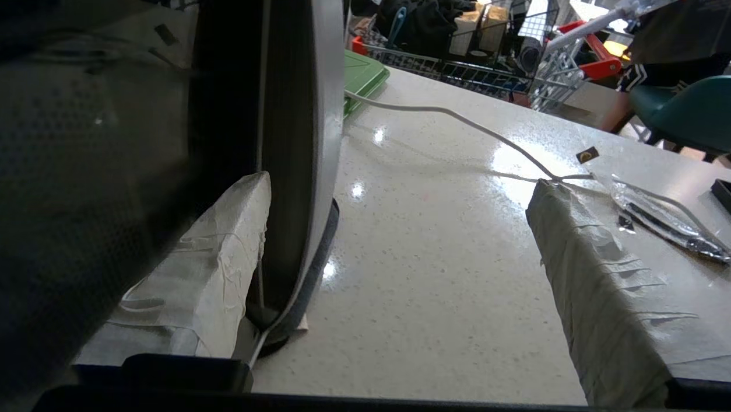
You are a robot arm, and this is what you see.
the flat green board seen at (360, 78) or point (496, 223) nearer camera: point (496, 223)
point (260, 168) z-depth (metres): 0.137
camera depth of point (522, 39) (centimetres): 97.0
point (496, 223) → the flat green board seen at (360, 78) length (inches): 12.3
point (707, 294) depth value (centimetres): 40.8
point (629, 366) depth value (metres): 0.074
